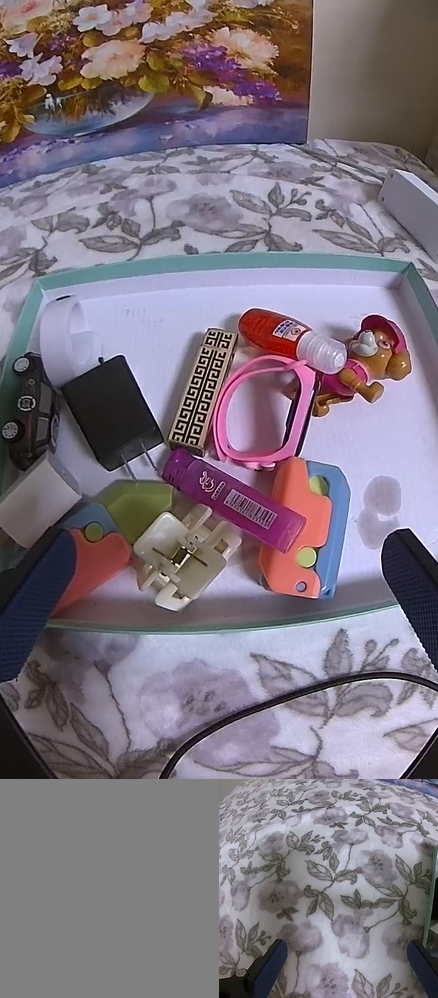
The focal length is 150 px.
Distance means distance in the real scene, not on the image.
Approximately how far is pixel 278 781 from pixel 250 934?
1.729ft

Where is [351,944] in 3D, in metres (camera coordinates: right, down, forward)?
(0.030, 0.074, 0.194)

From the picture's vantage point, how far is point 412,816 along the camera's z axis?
0.290 m

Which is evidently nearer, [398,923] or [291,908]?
[398,923]

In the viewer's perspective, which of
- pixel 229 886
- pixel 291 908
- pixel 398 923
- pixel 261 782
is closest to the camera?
pixel 398 923

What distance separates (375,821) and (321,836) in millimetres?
120

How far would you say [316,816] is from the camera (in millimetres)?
305

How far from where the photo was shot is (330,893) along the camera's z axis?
0.230 m

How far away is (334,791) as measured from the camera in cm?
36.2

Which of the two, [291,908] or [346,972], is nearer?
[346,972]

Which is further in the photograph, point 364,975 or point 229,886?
point 229,886

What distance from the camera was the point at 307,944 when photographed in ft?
0.656

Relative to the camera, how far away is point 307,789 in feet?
1.262

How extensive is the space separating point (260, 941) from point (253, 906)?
0.197 ft

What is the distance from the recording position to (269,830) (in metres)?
0.306

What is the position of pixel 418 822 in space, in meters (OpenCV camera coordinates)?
(0.201, -0.155, 0.284)

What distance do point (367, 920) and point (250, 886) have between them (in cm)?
20.8

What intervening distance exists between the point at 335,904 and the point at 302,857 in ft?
0.346

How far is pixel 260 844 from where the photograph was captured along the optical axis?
0.974 feet

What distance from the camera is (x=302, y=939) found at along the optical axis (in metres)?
0.204

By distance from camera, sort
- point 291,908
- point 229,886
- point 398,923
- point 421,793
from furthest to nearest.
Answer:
point 421,793, point 229,886, point 291,908, point 398,923

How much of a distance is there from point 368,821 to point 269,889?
0.760 feet

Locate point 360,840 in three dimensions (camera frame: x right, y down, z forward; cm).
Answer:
(5.8, -8.8, 27.0)
